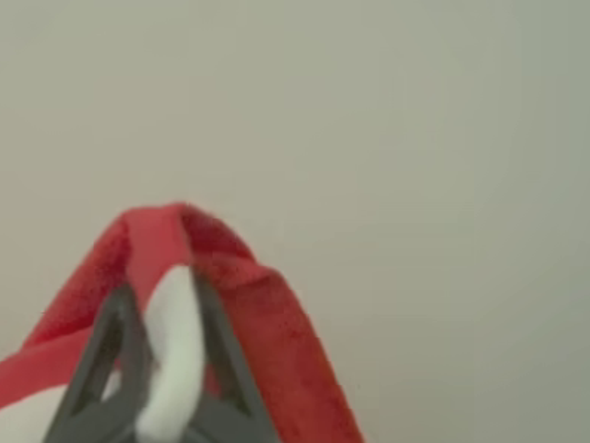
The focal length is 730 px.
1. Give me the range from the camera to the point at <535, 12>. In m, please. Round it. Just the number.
0.24
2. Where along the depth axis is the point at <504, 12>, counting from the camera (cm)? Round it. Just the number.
24
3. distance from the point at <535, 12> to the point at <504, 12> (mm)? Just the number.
9
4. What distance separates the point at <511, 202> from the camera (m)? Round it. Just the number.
0.28
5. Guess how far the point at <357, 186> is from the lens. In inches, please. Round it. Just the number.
11
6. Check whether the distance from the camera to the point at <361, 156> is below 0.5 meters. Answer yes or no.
Yes
